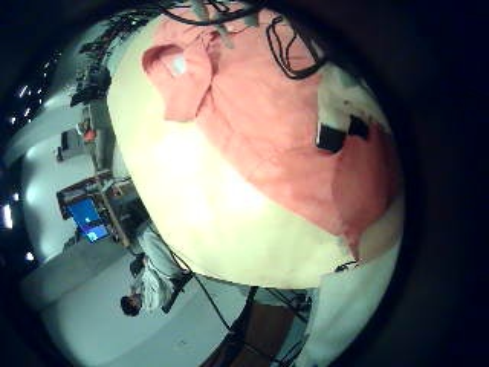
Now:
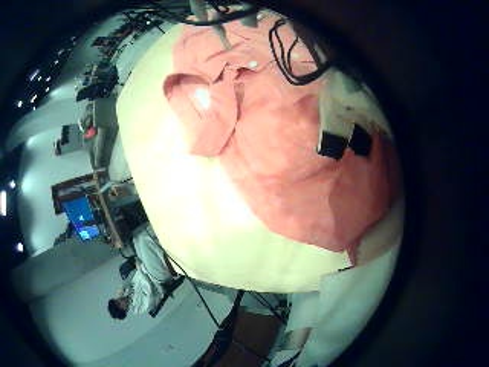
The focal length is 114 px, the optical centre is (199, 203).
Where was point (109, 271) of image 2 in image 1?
[120, 269]
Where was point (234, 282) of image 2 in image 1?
[244, 278]
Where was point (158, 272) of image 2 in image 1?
[166, 268]
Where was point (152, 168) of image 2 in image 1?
[143, 155]
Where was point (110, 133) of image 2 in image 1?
[110, 134]
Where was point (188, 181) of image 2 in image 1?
[181, 160]
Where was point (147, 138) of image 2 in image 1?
[136, 123]
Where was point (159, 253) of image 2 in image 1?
[165, 248]
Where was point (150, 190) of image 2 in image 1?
[144, 180]
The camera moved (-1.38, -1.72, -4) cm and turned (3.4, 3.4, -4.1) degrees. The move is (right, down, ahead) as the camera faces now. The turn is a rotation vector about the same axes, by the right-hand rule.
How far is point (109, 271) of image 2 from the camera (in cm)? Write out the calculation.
In image 1: (120, 269)
Lens distortion: too large to triangulate
Depth by eye ≈ 148.8 cm
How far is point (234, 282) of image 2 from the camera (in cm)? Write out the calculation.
In image 1: (244, 278)
Lens distortion: too large to triangulate
Depth by eye ≈ 22.7 cm
